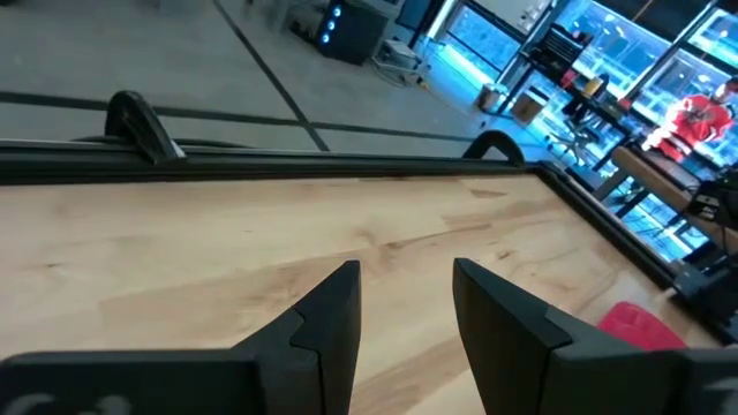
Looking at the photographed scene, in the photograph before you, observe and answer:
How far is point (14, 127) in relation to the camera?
4.213 ft

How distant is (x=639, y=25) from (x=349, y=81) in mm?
3242

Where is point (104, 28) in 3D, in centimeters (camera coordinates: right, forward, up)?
(-145.8, 200.8, 99.7)

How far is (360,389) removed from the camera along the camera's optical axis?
239mm

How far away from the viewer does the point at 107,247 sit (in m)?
0.225

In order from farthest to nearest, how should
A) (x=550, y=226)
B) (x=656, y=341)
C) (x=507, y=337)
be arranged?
(x=550, y=226), (x=656, y=341), (x=507, y=337)

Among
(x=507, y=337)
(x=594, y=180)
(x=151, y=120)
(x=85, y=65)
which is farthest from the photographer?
(x=594, y=180)

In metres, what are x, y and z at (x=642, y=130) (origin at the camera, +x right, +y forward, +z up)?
(2.879, 3.940, 0.862)

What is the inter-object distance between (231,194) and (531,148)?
4511 mm

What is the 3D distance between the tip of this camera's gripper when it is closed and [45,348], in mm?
183

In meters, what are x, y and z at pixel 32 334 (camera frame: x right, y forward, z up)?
(-0.163, 0.177, -0.059)

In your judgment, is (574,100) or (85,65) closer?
(85,65)

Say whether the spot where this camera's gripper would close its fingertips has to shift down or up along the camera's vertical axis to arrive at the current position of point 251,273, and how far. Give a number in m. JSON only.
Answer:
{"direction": "down", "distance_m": 0.025}

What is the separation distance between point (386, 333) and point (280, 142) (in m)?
1.860

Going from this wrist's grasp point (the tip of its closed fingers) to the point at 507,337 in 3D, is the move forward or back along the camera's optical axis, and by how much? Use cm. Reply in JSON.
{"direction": "back", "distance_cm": 3.8}

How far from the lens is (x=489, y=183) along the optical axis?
610mm

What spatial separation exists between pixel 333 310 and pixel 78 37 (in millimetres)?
2457

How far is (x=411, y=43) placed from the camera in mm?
4609

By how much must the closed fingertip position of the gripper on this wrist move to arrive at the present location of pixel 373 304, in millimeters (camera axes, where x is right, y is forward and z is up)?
(-10, 187, -55)

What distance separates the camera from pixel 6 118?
129.7cm

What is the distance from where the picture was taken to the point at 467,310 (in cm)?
9.3

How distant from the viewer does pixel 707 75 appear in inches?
146.08

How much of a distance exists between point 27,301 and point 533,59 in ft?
16.179

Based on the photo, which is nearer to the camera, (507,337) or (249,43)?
(507,337)

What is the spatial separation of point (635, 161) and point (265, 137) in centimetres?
182.3

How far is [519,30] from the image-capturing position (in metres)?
4.561

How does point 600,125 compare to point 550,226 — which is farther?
point 600,125
